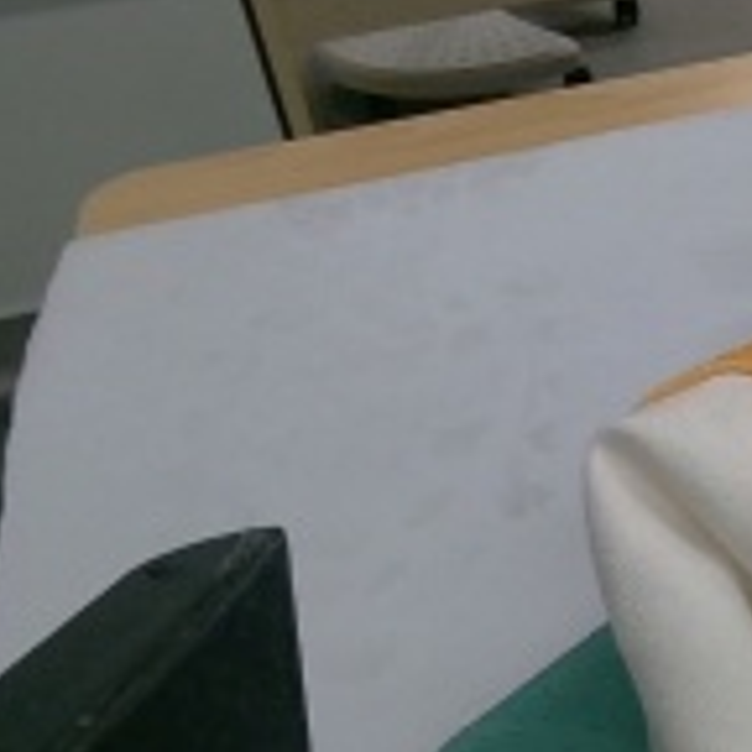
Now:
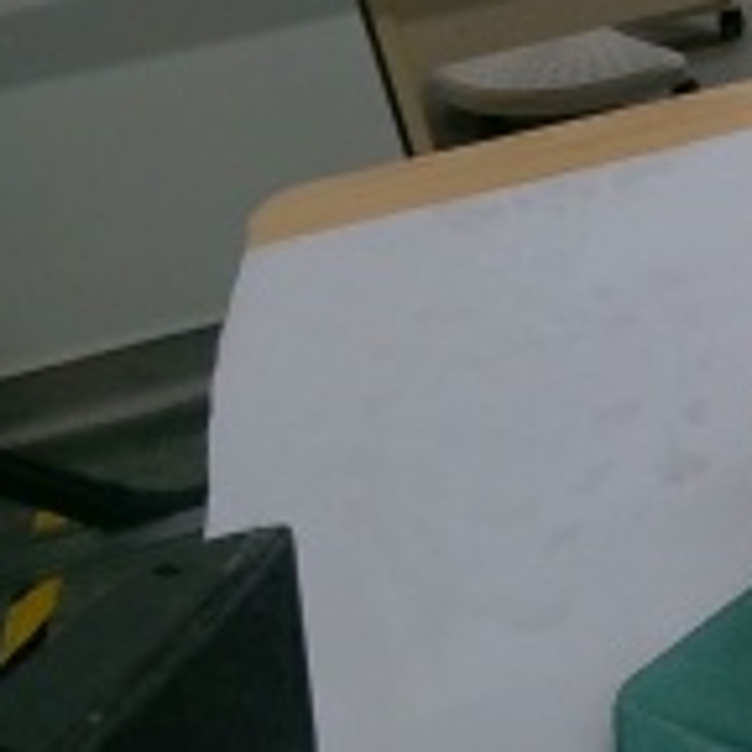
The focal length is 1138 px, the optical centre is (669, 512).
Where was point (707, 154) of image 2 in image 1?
[572, 155]
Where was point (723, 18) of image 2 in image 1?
[618, 5]
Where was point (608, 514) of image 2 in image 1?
[441, 549]
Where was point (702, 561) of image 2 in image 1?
[539, 604]
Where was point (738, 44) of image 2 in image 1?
[633, 33]
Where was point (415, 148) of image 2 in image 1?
[292, 129]
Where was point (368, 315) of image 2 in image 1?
[195, 319]
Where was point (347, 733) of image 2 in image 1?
out of view
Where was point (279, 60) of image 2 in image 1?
[145, 28]
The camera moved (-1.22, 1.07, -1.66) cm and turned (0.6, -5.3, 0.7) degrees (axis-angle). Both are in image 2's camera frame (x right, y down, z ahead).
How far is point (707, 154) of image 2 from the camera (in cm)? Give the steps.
In image 1: (572, 155)
Lens distortion: small
Corrected for the turn = (572, 155) rotated by (-0.6, 5.3, -0.7) degrees = (673, 170)
Parallax in x = 673 - 707 = -34 px
Pixels from centre = 673 - 669 = 4 px
Depth = (focal length · move right - pixels from centre · move ahead) / parallax = (1138 · (-1.22) - 4 · (-1.66)) / (-34) = (-1388.36 - (-6.64)) / (-34) = -1381.72 / (-34) = 40.6 cm
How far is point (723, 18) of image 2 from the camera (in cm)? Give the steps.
In image 1: (618, 5)
Lens distortion: small
Corrected for the turn = (618, 5) rotated by (-0.6, 5.3, -0.7) degrees = (717, 19)
Parallax in x = 717 - 723 = -6 px, too small to triangulate
Depth by eye ≈ 209.0 cm
